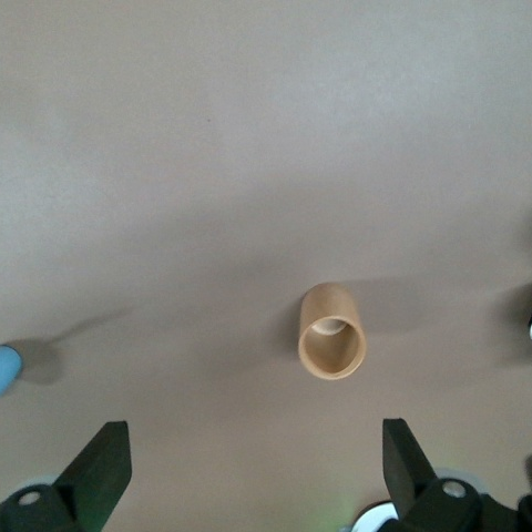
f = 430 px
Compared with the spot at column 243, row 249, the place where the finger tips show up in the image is lower.
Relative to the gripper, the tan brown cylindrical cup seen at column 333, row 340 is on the right.
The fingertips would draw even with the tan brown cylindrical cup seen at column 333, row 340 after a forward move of 430 millimeters.
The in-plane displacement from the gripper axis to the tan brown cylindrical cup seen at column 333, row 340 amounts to 82 millimeters to the right and 93 millimeters down.
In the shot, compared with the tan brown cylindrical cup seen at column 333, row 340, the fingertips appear lower.
